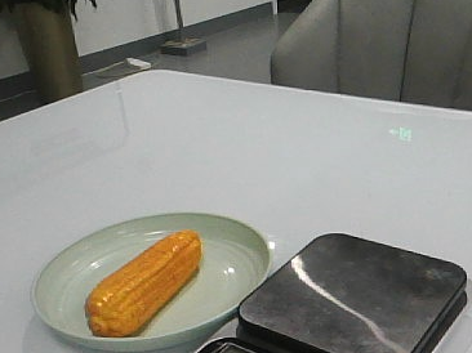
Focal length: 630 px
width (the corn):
44 mm
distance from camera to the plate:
585 mm
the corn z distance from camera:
483 mm
